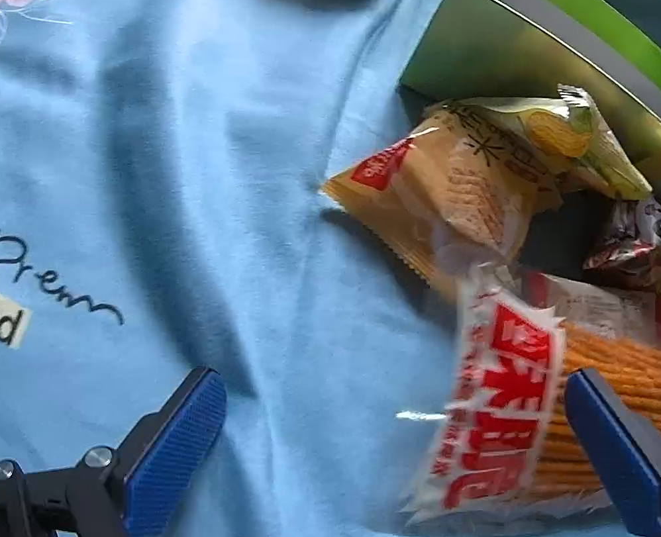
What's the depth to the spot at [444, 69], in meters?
0.186 meters
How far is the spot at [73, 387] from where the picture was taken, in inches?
4.0 inches
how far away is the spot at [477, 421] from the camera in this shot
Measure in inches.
4.2 inches
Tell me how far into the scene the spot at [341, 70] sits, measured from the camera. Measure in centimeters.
19.3 centimeters
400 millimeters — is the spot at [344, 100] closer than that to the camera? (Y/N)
Y
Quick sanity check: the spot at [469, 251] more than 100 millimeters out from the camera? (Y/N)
Y
